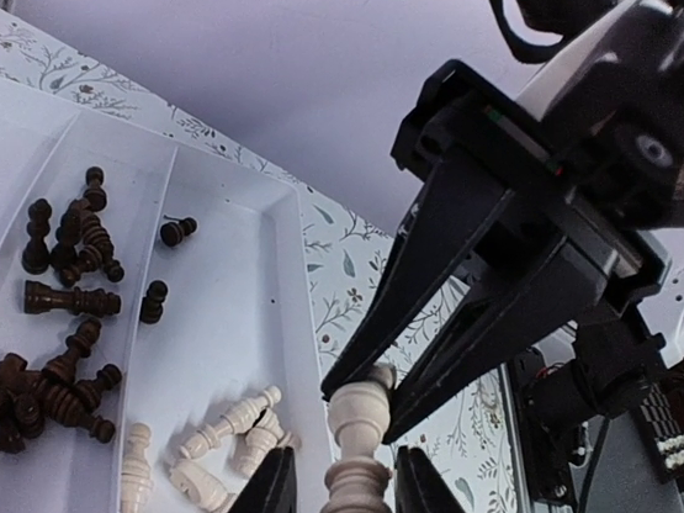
[INFO] front-most of the point at [371, 117], the point at [222, 160]: point at [222, 160]
[INFO] farthest of the point at [215, 116] and the point at [284, 291]: point at [215, 116]
[INFO] range to the point at [12, 192] (cm): 21
[INFO] the point at [12, 192] → the point at [125, 109] length (cm): 15
[INFO] estimated 3D distance, the point at [222, 160] to the point at [215, 116] (cm): 16
[INFO] range to the point at [125, 109] (cm): 33
[INFO] the point at [64, 158] depth from viewpoint (cm): 25
